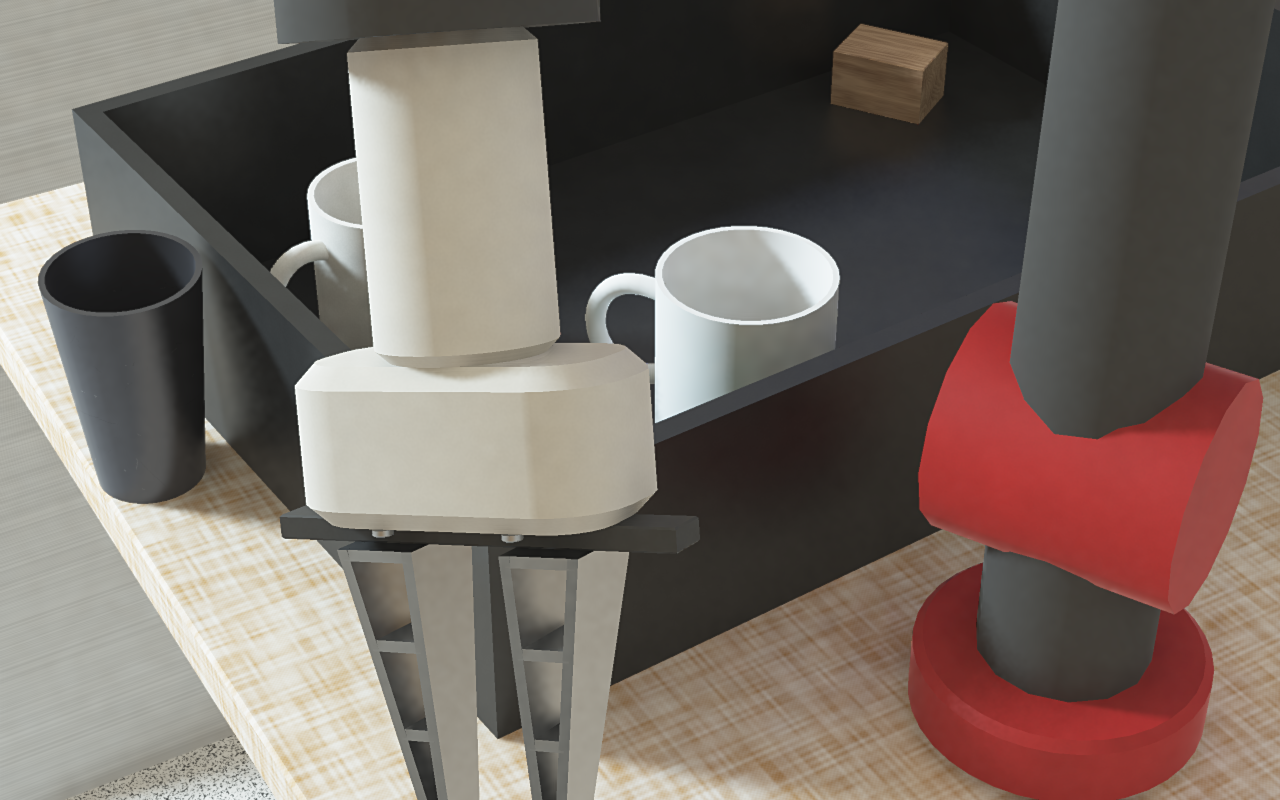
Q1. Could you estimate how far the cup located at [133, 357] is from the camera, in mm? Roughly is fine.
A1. 1002 millimeters.

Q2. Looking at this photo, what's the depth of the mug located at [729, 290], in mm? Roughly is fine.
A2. 1111 millimeters.

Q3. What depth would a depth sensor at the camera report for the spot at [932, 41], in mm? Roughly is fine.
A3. 1368 millimeters.

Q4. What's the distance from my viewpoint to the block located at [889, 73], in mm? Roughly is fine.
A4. 1349 millimeters.

